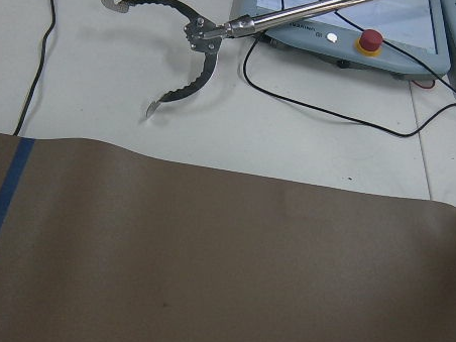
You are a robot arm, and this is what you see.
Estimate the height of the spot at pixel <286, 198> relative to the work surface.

It's 0.000m up.

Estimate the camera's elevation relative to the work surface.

It's 0.309m up.

